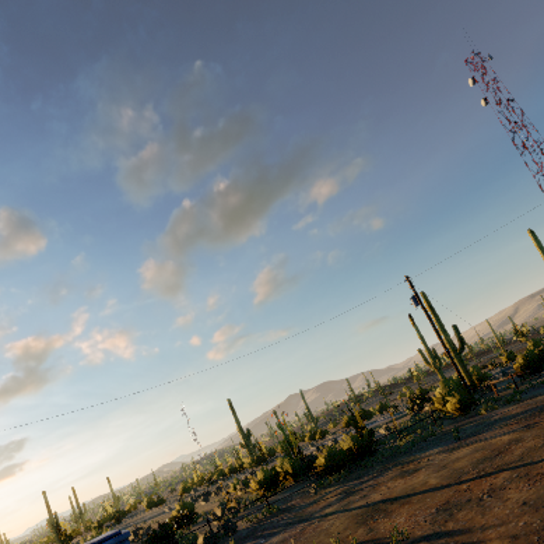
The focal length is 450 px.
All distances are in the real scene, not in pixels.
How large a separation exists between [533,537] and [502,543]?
1.57 ft

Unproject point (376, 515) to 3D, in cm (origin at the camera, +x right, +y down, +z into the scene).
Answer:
(282, 661, 1116)

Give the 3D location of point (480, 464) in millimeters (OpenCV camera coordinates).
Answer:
(5874, 5535, 11876)

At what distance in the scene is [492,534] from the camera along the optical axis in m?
6.95

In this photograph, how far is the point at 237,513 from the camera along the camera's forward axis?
21.3 metres

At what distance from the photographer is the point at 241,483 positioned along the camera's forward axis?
3065cm

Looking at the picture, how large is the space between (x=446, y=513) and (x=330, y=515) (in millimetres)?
5494

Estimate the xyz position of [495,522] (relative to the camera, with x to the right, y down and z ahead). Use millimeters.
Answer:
(4005, 4531, 7397)

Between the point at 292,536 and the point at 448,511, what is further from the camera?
the point at 292,536

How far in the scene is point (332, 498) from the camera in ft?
52.5

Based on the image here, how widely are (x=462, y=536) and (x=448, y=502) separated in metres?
2.41

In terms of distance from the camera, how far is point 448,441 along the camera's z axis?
58.4ft

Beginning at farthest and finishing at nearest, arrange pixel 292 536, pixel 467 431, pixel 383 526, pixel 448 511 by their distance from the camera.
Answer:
pixel 467 431 > pixel 292 536 > pixel 383 526 > pixel 448 511

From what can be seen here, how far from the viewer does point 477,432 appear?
1697 centimetres

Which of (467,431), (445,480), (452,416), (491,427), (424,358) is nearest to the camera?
(445,480)

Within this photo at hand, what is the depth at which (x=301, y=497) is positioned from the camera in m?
19.4

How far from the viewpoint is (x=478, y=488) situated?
9.74 meters

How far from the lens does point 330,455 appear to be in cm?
2097

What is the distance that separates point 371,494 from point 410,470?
1.98 m

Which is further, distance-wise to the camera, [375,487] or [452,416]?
[452,416]

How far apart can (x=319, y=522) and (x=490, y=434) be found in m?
7.24

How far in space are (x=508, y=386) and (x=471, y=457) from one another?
55.2ft

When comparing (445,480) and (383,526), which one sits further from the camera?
(445,480)
